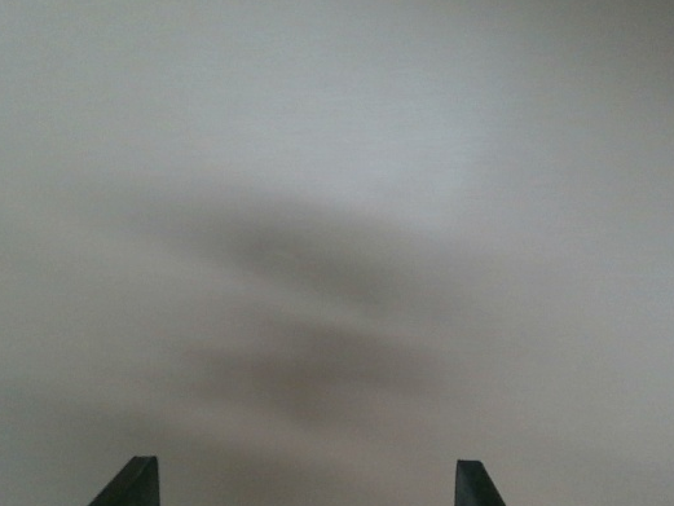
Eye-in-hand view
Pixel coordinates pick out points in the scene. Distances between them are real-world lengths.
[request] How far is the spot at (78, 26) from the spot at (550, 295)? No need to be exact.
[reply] 332 millimetres.
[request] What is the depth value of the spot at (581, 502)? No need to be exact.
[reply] 341 millimetres.
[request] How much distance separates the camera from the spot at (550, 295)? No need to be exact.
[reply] 320 millimetres.
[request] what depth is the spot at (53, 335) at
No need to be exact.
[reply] 328 millimetres.
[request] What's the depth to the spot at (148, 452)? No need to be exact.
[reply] 339 millimetres.
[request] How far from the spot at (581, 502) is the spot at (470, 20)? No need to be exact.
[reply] 329 millimetres.
